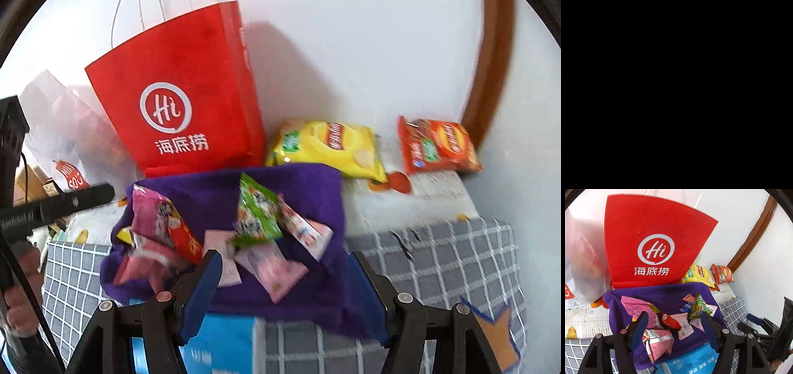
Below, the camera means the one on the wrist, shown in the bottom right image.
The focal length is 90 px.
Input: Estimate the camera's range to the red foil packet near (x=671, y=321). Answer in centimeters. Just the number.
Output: 21.0
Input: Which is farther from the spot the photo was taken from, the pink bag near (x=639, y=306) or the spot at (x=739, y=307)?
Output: spot at (x=739, y=307)
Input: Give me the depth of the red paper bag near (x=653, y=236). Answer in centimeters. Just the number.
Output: 16.6
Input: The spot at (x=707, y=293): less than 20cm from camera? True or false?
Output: false
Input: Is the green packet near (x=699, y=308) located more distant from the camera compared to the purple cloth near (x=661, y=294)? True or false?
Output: false
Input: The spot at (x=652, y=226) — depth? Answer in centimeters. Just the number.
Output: 14.6
